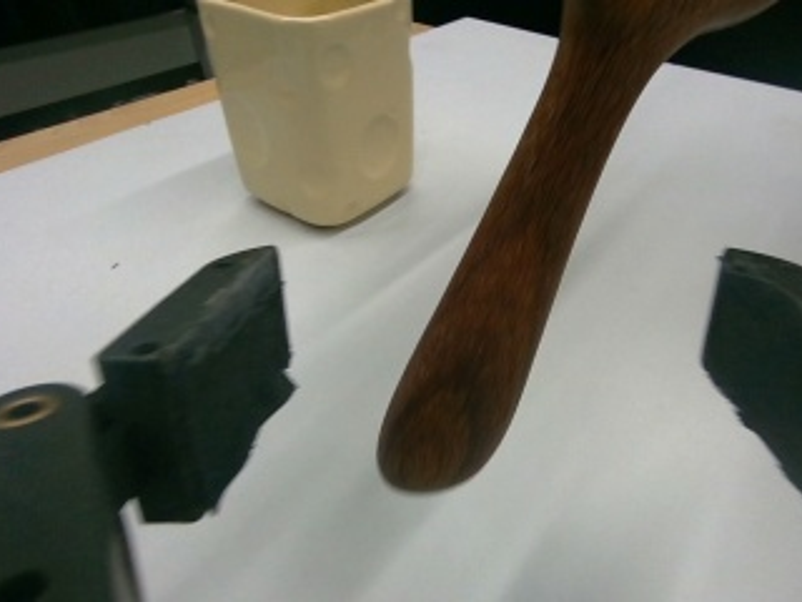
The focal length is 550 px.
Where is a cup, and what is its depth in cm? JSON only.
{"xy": [309, 56], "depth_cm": 23.6}
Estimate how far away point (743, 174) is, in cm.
36.8
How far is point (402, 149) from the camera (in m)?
0.308
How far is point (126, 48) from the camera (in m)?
1.478
